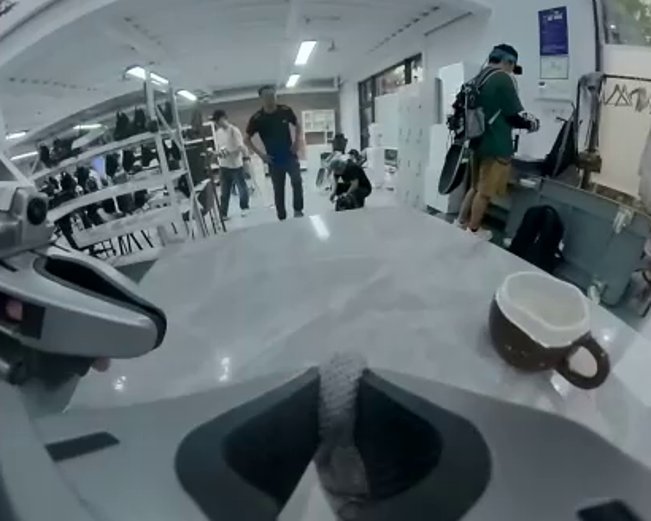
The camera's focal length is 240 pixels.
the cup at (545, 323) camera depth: 15 centimeters.
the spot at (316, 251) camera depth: 44 centimeters.
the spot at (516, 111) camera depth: 121 centimeters.
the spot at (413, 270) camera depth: 36 centimeters.
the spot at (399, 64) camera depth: 347 centimeters.
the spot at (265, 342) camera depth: 26 centimeters.
